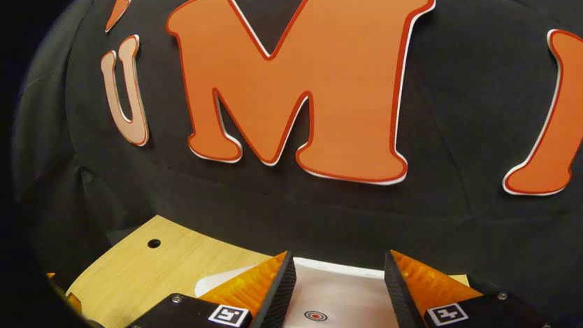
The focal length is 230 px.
How far back from the point at (x=417, y=123) is the point at (x=212, y=73) along the optical axis?
Options: 6.9 centimetres | 10.1 centimetres | 14.8 centimetres | 4.7 centimetres
4.7 centimetres

How far back from the point at (x=374, y=74) is the point at (x=216, y=252) along the optical axis?
Options: 41.6 centimetres | 82.2 centimetres
41.6 centimetres

What is the distance between the camera and the point at (x=328, y=80)?
Options: 6.0 centimetres | 3.2 centimetres | 21.3 centimetres | 11.3 centimetres
21.3 centimetres

For this image, determine the depth of the point at (x=173, y=96).
Options: 44.6 centimetres | 31.4 centimetres
31.4 centimetres

Under 11 centimetres from the camera, the point at (x=418, y=136)?
Options: Yes | No
No

how far between the point at (x=173, y=96) and the point at (x=418, y=136)
Options: 158.0 centimetres | 36.1 centimetres | 75.5 centimetres | 17.2 centimetres
36.1 centimetres

